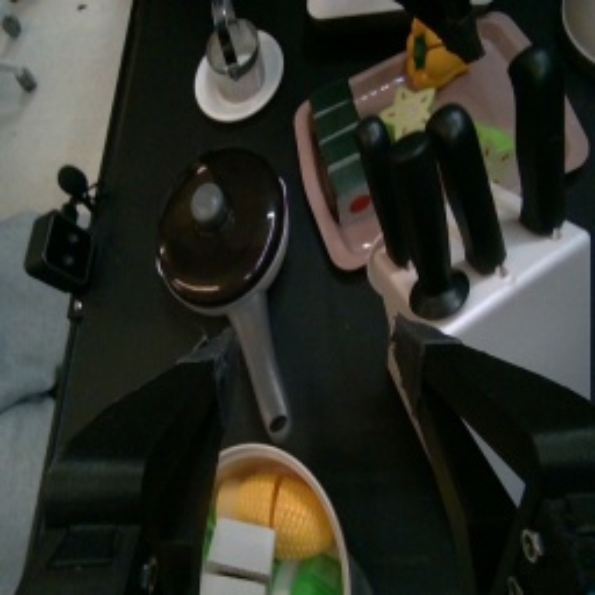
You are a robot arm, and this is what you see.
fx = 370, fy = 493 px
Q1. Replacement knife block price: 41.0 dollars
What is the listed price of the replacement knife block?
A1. 41.0 dollars

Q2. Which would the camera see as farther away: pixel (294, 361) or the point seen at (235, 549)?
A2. Pixel (294, 361).

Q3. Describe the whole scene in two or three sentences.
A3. A black table holds kitchen items and toy food, including a lidded pan, a block of black-handled items, a pink tray and a round container of play food. Dark gripper fingers reach in from the bottom of the view. A pale floor is visible beyond the table on the left.

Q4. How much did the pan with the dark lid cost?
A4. The photo can't tell.

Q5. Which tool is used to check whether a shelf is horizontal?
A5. A spirit level

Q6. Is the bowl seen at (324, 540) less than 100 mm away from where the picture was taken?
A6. No.

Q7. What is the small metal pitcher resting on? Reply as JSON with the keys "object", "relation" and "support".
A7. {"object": "small metal pitcher", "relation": "on", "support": "white saucer"}

